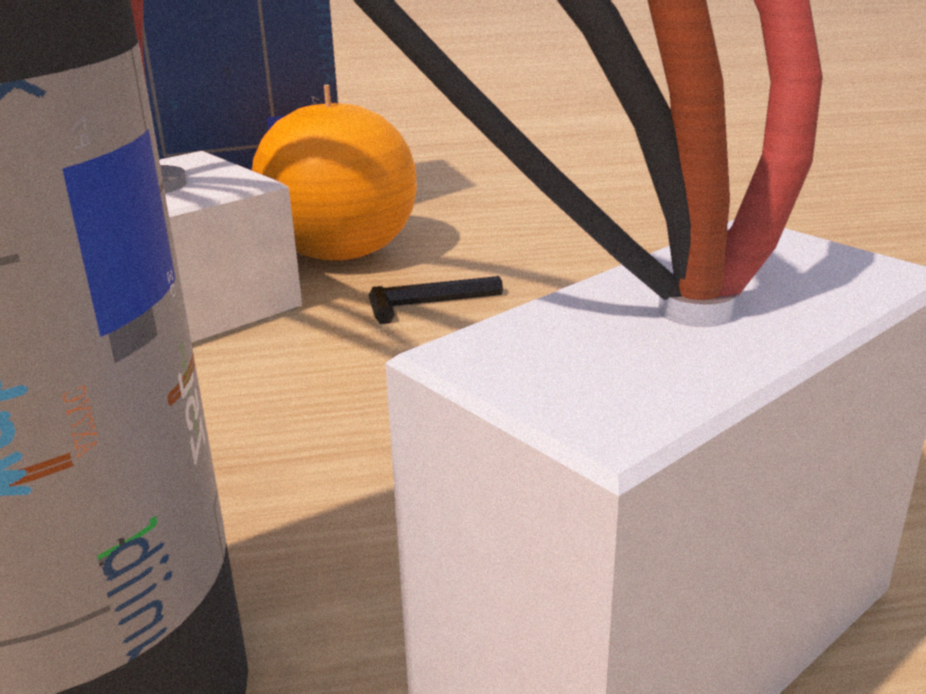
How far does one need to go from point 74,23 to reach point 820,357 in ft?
0.458

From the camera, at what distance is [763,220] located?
0.181 m

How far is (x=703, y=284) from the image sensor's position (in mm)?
181

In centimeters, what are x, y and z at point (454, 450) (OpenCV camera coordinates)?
(-0.2, 1.9, 16.8)

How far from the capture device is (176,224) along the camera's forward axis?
1.202 ft

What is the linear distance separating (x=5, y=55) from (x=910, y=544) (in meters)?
0.256

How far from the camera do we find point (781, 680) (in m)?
0.214

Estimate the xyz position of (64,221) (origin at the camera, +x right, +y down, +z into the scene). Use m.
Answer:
(-0.062, -0.020, 0.144)

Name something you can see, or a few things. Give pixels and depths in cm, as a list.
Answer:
- hex key (429, 294): 42.1 cm

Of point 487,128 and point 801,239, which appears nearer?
point 487,128

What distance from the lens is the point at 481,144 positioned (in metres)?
0.674

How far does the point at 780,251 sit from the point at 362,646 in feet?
0.470

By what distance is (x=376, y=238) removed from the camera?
17.74 inches

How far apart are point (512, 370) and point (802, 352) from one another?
0.180 feet

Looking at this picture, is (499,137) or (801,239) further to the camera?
(801,239)

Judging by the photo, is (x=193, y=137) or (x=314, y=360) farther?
(x=193, y=137)

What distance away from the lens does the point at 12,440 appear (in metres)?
0.149

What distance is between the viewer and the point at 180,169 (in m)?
0.399
